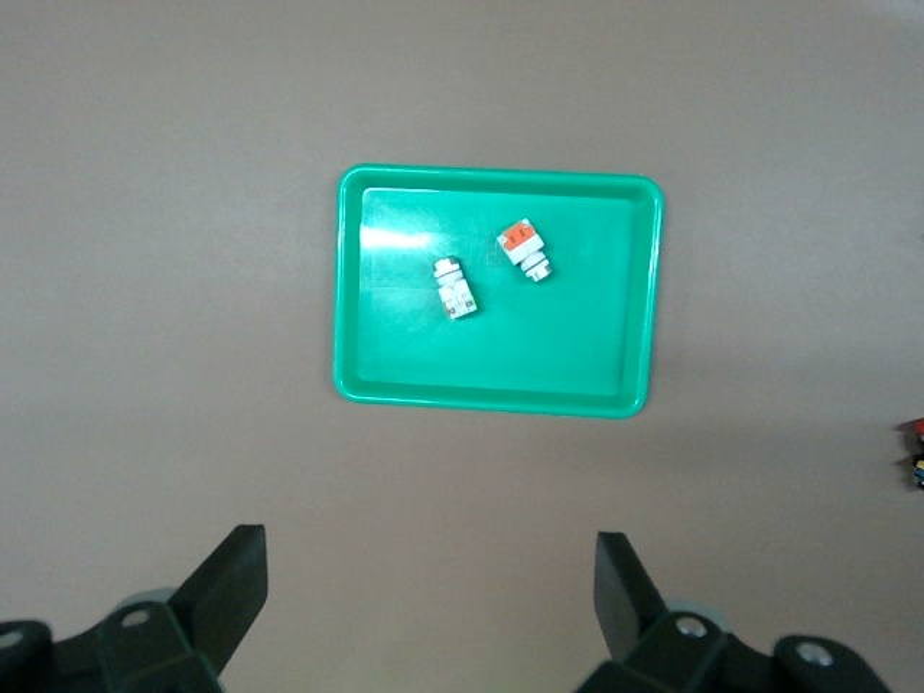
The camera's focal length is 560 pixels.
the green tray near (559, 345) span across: 33.6 cm
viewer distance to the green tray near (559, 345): 61.7 cm
